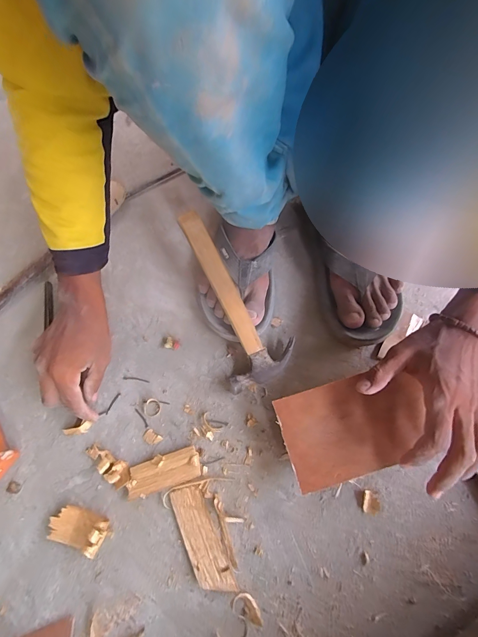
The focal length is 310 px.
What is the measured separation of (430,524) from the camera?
1.116ft

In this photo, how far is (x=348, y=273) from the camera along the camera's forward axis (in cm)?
42.7

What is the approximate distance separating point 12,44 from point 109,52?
0.496ft

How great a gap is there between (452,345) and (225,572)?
32.6cm

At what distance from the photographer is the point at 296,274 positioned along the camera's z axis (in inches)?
18.92

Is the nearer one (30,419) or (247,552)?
(247,552)

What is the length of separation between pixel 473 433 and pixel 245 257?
318 mm

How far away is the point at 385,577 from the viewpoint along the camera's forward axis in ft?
1.055

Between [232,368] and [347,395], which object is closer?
[347,395]

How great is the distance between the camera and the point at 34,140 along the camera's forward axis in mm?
296

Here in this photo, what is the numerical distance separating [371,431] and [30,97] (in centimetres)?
46.3

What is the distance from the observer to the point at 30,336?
460mm

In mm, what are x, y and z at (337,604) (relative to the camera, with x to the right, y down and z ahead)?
(100, 289, 315)

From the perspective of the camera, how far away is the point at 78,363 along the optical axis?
35.6 cm

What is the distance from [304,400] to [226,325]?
0.474ft

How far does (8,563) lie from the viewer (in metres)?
0.340

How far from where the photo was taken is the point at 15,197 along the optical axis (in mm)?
572

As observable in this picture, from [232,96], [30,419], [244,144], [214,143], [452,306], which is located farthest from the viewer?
[30,419]

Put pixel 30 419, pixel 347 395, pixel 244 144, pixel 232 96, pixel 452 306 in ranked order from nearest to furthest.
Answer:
pixel 232 96
pixel 244 144
pixel 452 306
pixel 347 395
pixel 30 419

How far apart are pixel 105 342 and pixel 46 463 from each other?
0.164 meters

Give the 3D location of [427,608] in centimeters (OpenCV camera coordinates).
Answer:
(18.8, 29.0, 31.2)

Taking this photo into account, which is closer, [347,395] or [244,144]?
[244,144]

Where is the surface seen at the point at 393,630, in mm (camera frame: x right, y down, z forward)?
(152, 307, 307)
